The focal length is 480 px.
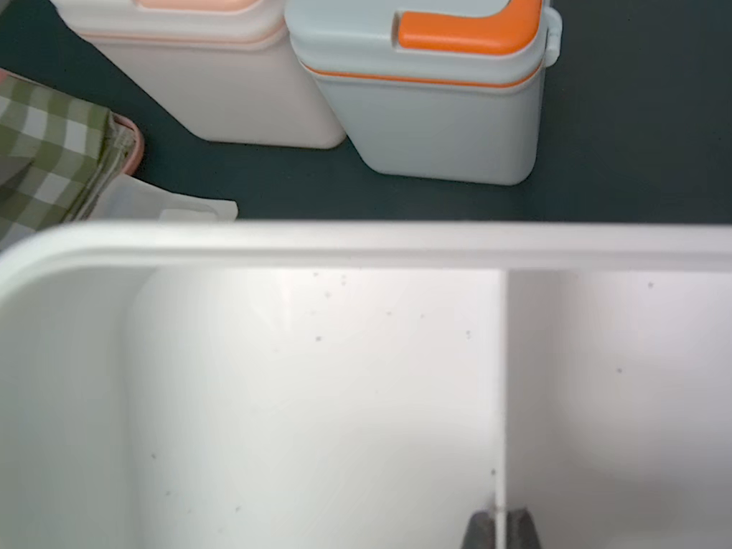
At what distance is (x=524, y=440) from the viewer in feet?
0.34

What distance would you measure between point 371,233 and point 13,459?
7.0 centimetres

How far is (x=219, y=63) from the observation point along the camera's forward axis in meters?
0.35

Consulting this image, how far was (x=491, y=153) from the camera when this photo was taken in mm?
343

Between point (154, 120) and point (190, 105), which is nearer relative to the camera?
point (190, 105)

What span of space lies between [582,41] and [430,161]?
0.20 metres

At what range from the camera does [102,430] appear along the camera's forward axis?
0.11 metres

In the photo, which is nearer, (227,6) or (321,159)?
(227,6)

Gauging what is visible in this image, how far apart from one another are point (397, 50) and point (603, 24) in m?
0.27

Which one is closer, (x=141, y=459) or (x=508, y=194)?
(x=141, y=459)

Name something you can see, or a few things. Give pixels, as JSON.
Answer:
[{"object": "white insert tray", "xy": [497, 235]}]

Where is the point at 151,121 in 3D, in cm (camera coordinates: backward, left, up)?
(-52.5, 19.3, 13.7)

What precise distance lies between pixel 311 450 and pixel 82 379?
44 millimetres

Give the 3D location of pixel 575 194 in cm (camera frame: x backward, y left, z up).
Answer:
(-37.2, -17.4, 6.3)

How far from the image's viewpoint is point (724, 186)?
1.099 ft

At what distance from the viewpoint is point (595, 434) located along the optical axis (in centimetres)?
10.2

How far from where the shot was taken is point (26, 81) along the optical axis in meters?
0.57

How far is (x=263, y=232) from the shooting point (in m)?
0.08
